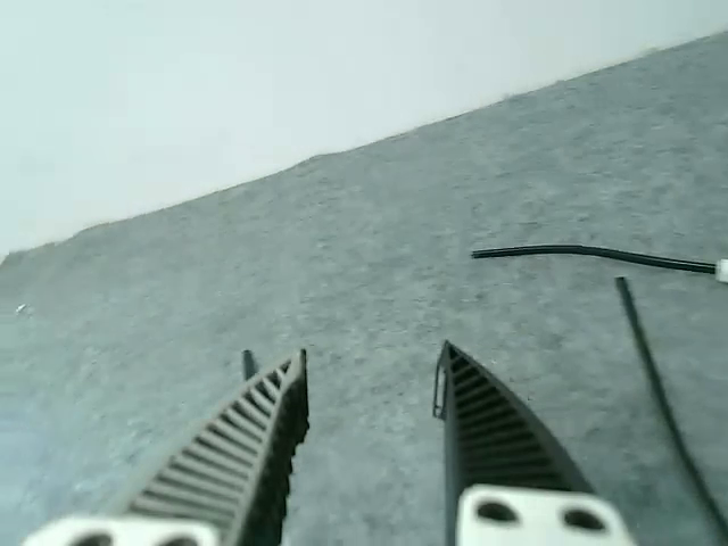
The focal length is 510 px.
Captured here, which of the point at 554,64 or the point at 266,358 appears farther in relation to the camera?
the point at 554,64

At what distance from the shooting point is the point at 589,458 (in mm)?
230

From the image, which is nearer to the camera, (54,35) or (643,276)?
(643,276)

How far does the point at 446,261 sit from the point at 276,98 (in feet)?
0.757

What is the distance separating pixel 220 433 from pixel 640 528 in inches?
7.55

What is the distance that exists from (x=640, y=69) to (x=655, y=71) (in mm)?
12

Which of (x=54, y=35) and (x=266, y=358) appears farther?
(x=54, y=35)

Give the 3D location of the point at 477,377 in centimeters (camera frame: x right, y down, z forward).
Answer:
(2.5, 2.3, 11.3)

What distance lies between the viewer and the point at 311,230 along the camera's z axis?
42.1cm

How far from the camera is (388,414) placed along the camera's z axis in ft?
0.914

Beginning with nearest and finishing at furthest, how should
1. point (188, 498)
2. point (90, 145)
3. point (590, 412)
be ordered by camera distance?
1. point (188, 498)
2. point (590, 412)
3. point (90, 145)

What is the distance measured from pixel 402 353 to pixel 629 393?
0.392ft

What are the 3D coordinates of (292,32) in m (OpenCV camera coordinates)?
(-0.057, -0.199, 0.423)

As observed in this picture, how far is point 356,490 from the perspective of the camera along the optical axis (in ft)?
0.838

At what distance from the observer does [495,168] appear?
39.8 centimetres

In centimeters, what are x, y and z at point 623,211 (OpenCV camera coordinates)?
(16.6, -4.0, 32.5)

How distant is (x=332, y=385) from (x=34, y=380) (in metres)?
0.259

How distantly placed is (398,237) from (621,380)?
0.592ft

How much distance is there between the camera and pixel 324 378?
0.310 meters

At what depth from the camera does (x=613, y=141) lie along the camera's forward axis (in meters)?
0.375

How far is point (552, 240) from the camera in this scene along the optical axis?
32.7 centimetres

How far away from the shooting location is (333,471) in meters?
0.266

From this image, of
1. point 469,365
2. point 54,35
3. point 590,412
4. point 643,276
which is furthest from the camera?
point 54,35
